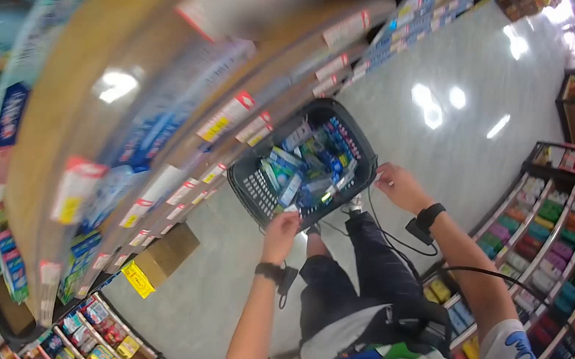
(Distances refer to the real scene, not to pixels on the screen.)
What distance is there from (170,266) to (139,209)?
845 mm

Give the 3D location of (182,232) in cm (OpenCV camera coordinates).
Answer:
(-61.0, 29.9, 118.4)

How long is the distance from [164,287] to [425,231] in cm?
185.6

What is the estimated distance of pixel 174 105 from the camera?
0.799 ft

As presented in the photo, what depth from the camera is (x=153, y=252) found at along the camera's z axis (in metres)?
0.939

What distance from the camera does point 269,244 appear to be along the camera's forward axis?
1.595 feet

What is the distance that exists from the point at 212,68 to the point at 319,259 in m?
0.828

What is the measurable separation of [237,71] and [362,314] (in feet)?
1.777

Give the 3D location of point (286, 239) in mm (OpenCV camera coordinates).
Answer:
(-3, 131, 484)

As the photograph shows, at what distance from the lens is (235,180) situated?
0.835 m

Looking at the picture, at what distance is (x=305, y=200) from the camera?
101.5 cm

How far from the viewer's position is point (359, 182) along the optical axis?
0.886m

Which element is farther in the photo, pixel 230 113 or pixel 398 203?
pixel 398 203

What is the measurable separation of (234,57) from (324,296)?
2.003ft

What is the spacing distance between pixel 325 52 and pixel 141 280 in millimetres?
1316

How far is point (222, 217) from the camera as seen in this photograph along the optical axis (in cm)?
136.3

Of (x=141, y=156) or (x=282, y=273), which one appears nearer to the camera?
(x=141, y=156)

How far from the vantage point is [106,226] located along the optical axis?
33.9 cm

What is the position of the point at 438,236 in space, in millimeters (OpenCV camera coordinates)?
(291, 105, 353)

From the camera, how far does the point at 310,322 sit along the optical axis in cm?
52.1
